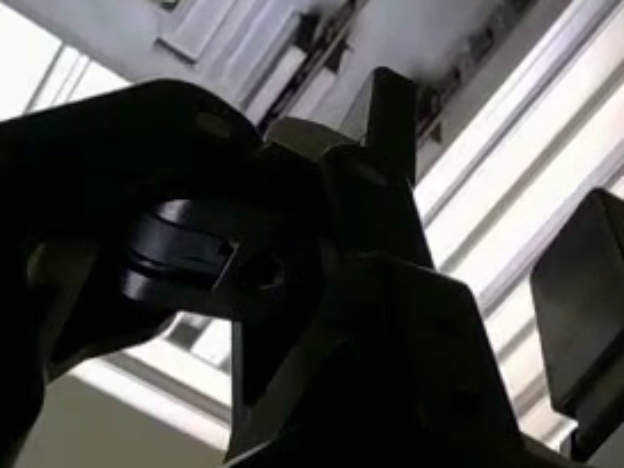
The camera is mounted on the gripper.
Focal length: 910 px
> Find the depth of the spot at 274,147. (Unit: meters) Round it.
0.12 m
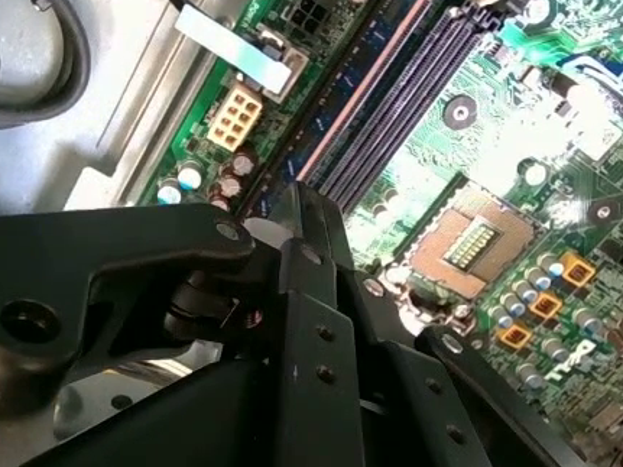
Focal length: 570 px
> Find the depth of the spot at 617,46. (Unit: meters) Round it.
0.20 m
